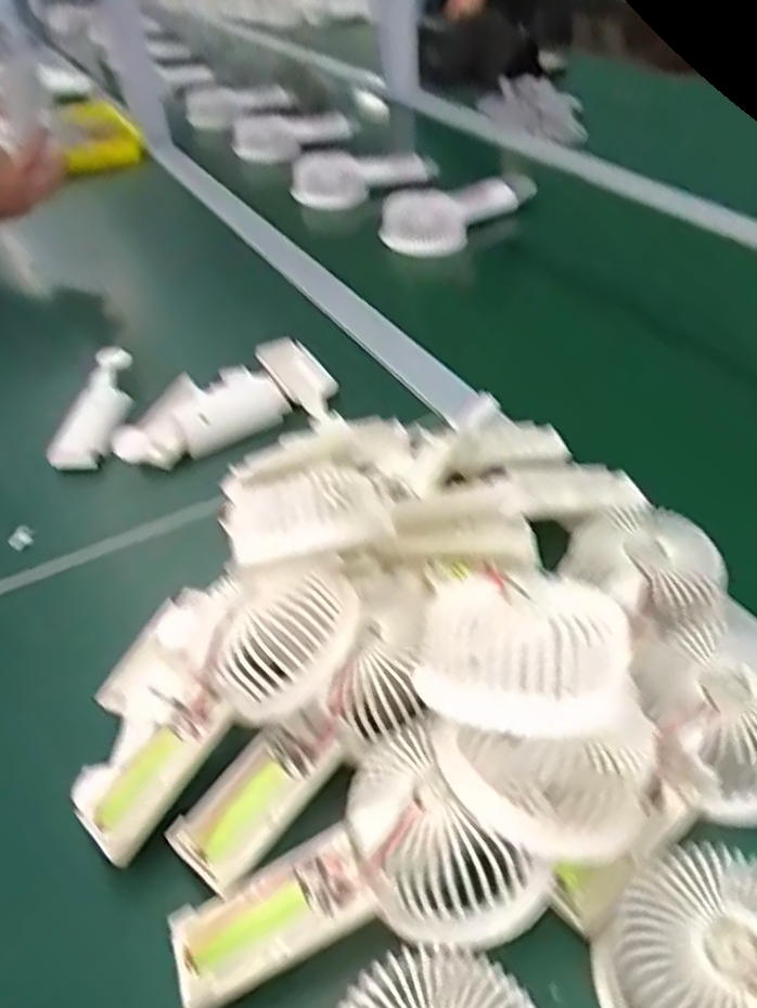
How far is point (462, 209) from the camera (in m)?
0.843
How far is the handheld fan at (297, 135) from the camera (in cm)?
117.0
